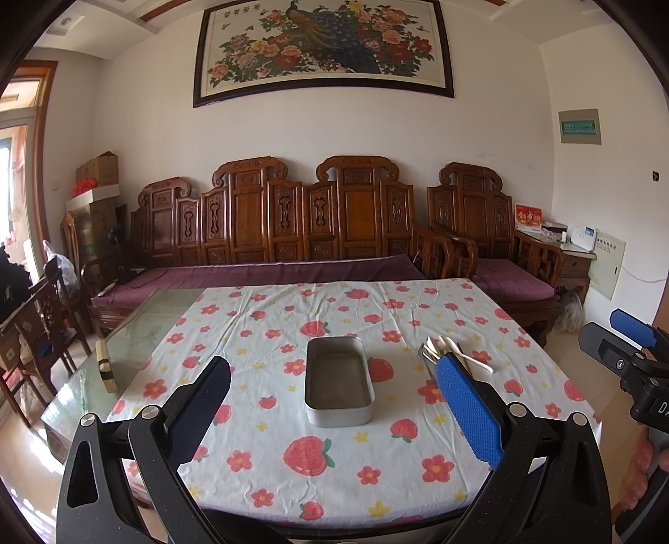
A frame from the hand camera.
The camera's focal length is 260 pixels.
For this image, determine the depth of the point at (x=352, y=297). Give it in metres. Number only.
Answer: 0.871
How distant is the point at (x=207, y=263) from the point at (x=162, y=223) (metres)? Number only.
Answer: 0.505
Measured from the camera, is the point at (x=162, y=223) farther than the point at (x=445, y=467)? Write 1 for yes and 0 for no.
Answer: 1
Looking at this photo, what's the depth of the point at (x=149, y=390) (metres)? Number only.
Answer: 0.450
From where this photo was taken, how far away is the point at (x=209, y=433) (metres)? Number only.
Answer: 0.375
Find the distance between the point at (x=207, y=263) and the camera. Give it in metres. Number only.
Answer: 1.595
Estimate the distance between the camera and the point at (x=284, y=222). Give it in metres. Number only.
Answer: 1.556
